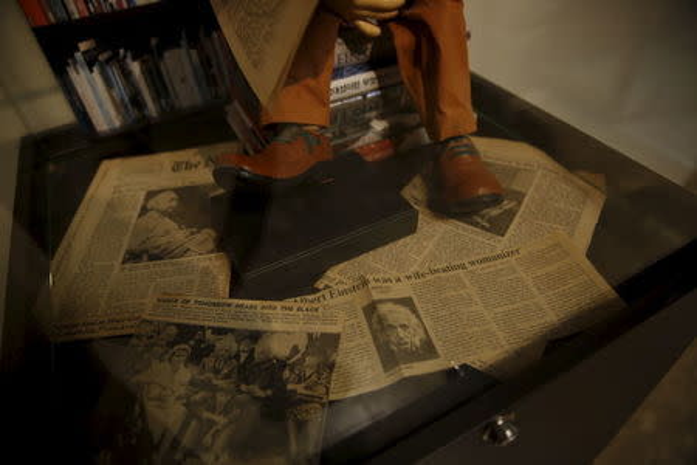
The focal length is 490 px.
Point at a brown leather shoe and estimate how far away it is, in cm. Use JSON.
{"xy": [276, 161], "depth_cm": 51.0}
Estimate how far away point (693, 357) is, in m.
0.585
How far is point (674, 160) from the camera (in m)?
0.466
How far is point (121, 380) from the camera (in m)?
0.390
